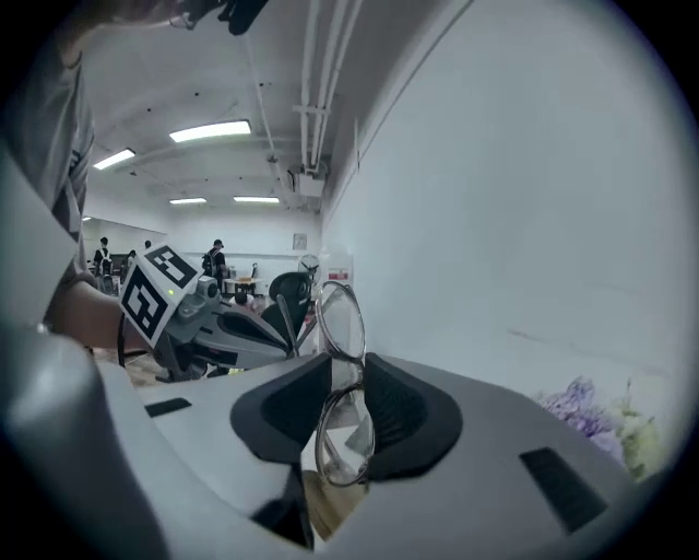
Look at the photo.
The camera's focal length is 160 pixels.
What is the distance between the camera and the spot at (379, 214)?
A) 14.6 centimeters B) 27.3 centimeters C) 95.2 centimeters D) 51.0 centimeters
C) 95.2 centimeters

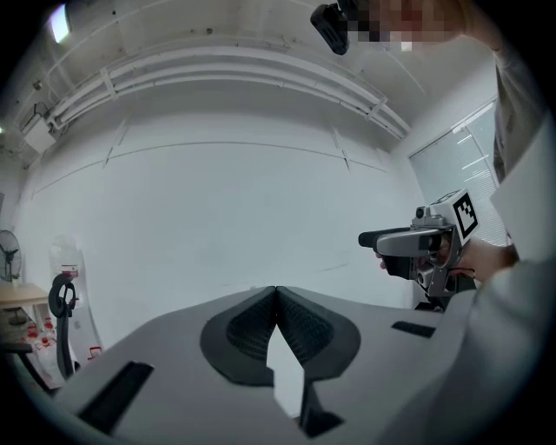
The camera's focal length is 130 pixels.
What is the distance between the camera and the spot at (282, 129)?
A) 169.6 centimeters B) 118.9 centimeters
B) 118.9 centimeters

